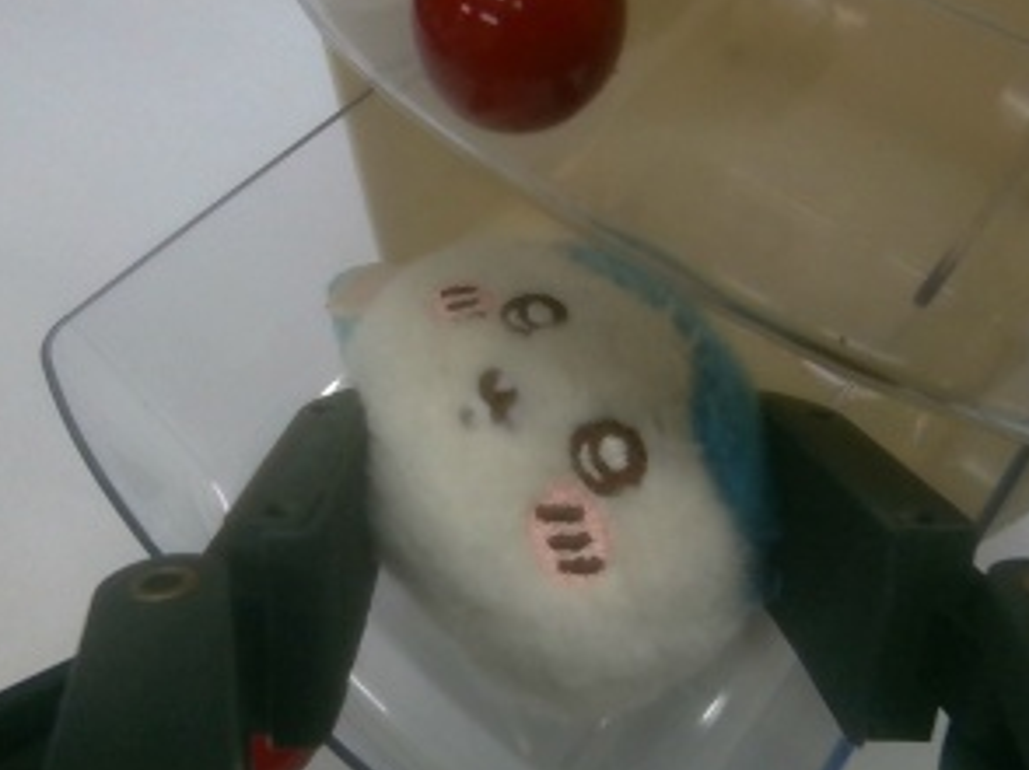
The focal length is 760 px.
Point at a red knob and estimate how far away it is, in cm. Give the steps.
Position in the image: (519, 36)
Edge pixels: (421, 52), (617, 52)
Span in the image = 617 − 421 = 196 px
Actual span ≈ 1.6 cm
Depth = focal length × actual span ÷ span in the image = 760 × 1.6 ÷ 196 = 6.2 cm
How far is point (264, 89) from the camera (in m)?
0.26
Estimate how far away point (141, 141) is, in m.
0.25
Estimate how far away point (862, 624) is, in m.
0.07
